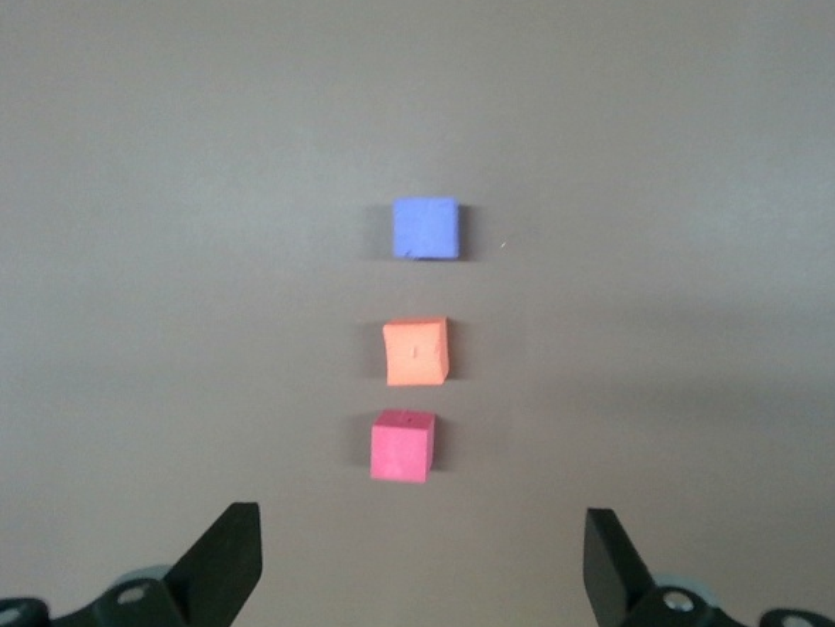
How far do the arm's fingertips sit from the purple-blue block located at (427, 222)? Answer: 420 millimeters
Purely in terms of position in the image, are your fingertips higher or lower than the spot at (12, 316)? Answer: lower
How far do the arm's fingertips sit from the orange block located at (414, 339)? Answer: 415 millimeters
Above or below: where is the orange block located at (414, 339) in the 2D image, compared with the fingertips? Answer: above
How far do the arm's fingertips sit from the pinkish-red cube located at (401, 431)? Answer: 423 millimeters
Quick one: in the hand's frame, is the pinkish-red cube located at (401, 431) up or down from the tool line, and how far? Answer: down 81 millimeters
